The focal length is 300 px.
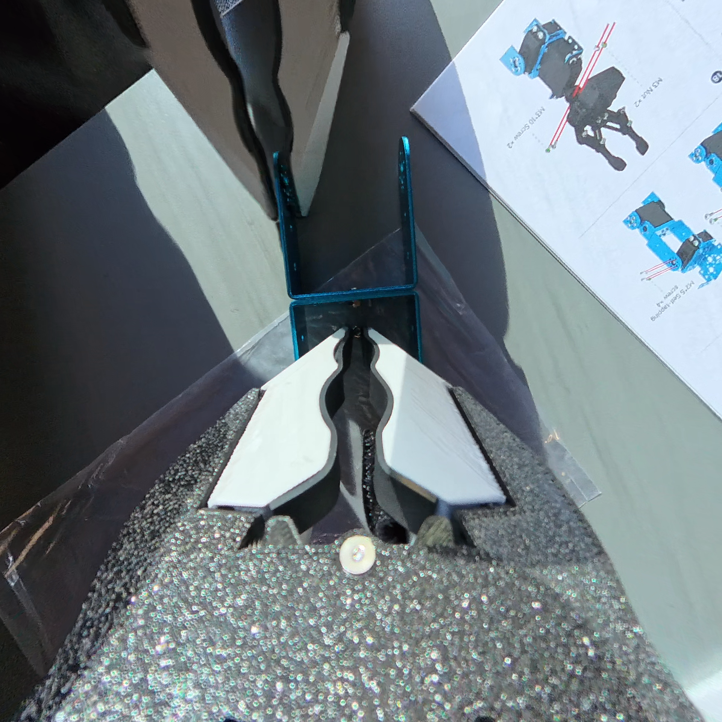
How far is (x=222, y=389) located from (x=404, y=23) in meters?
0.20

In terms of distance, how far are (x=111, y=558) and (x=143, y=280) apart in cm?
14.2

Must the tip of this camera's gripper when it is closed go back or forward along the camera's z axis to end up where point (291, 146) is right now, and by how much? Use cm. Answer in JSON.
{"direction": "back", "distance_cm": 3.5}

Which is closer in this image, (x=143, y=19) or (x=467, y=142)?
(x=143, y=19)

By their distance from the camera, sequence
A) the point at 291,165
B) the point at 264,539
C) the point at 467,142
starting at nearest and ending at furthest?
the point at 264,539
the point at 291,165
the point at 467,142

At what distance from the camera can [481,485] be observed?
6.7 centimetres

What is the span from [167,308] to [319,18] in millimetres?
133

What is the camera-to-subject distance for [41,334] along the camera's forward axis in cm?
15.8

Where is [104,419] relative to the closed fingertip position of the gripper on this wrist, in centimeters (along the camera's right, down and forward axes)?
(-13.7, 4.6, 1.1)

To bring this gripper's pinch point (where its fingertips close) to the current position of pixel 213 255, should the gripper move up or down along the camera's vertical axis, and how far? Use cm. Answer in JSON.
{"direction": "up", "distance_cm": 3.8}

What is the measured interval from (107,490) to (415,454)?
18.6cm

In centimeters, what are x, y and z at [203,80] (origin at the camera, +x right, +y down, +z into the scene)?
(-5.2, -9.2, 9.9)

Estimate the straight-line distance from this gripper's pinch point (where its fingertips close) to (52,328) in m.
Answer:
0.16

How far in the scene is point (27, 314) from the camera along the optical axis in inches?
6.19

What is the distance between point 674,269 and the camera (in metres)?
0.15

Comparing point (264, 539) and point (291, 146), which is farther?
point (291, 146)

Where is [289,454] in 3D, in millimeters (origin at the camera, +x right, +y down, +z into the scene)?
(-17, 23, 74)

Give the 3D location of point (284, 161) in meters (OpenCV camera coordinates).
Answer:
(-0.031, -0.080, 0.122)

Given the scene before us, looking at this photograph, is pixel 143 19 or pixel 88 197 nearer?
pixel 143 19

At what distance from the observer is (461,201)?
148mm

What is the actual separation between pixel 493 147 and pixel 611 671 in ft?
0.59

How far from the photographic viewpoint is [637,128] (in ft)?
0.46

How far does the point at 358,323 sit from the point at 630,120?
15.7cm

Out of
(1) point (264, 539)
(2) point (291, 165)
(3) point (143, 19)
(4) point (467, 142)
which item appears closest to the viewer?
(1) point (264, 539)

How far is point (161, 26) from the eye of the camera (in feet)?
0.29

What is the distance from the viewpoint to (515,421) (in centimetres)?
15.9

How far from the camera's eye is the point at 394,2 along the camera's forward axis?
5.44 inches
